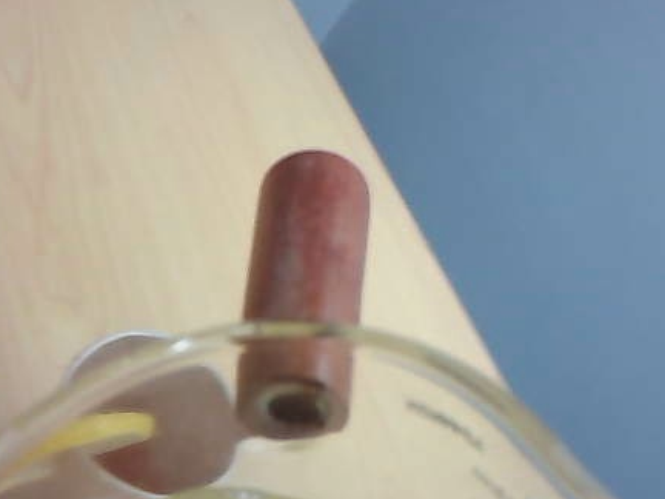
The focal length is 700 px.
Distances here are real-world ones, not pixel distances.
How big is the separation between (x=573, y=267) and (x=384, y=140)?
0.827m

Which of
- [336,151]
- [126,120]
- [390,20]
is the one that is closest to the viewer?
[126,120]

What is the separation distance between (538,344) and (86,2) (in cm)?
138.9

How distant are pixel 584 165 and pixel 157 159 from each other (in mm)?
1383

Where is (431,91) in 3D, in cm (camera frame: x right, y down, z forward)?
(30.4, -48.4, 213.0)

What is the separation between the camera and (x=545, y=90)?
1811 millimetres

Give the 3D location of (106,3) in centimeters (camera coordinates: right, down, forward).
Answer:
(-19.6, -21.5, 63.4)

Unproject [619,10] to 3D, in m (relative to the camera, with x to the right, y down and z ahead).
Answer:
(0.703, -0.587, 1.679)

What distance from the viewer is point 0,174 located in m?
0.435

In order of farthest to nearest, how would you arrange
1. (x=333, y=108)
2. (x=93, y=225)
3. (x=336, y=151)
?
1. (x=333, y=108)
2. (x=336, y=151)
3. (x=93, y=225)

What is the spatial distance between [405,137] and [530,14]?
0.519 m

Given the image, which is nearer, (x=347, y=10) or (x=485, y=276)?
(x=485, y=276)

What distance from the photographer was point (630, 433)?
150.4 cm

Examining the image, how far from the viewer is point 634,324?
60.21 inches

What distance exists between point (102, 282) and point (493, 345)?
1.521 meters

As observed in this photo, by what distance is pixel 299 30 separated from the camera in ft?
2.825

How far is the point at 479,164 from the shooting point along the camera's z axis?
6.381ft

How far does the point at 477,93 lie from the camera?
1988mm

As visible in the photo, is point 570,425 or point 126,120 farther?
point 570,425

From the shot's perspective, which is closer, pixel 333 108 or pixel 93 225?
pixel 93 225

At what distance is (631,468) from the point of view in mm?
1490

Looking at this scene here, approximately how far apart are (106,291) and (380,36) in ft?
6.819

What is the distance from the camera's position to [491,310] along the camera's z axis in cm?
184.1
